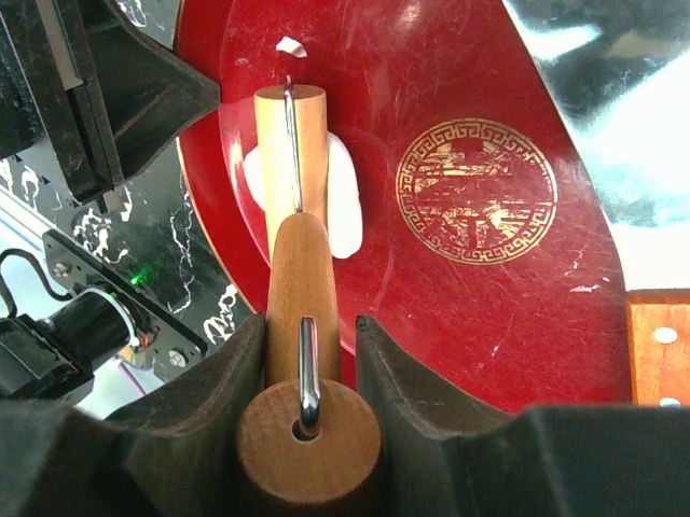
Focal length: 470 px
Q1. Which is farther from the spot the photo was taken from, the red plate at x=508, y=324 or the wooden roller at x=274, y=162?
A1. The red plate is further away.

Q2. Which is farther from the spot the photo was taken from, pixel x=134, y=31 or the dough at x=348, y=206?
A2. The dough at x=348, y=206 is further away.

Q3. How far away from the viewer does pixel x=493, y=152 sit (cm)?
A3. It's roughly 19.7 cm from the lens.

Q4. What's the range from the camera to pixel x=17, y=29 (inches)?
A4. Looks like 5.0 in.

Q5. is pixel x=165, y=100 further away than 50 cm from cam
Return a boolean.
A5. false

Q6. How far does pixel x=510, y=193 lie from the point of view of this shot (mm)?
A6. 202 mm.

